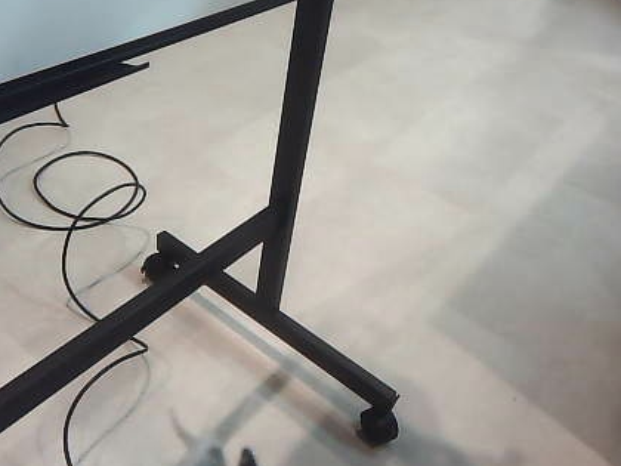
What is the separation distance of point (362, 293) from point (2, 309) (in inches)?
26.73

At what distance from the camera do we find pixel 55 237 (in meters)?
1.36

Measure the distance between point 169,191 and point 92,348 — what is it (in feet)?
2.58

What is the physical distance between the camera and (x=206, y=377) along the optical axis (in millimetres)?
1159

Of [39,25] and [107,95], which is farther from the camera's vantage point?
[107,95]

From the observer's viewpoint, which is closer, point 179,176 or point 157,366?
point 157,366

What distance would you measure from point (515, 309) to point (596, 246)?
32.8 cm

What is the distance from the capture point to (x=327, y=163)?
5.495 ft

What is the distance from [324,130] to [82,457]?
105.0 cm

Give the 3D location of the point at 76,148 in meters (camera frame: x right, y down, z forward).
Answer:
(-0.563, -0.203, 1.592)

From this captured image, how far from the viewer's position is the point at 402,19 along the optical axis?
239.3 centimetres

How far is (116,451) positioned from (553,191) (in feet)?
3.98

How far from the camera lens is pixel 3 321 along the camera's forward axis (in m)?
1.19

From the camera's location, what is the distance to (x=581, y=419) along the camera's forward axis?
1.20 metres

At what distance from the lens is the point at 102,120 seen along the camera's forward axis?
169.3 centimetres

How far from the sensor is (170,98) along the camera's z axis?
1.81 metres

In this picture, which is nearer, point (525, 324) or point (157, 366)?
point (157, 366)

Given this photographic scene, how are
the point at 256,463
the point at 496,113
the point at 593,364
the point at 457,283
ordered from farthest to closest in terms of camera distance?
the point at 496,113 → the point at 457,283 → the point at 593,364 → the point at 256,463

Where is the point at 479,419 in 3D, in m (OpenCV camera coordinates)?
(0.288, 0.317, 1.172)

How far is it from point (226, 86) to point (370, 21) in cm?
72.6

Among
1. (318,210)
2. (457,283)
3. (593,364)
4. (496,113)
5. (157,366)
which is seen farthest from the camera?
(496,113)

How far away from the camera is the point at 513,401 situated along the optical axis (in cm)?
121.1

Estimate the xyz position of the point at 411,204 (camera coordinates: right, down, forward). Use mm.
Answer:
(240, -67, 1591)
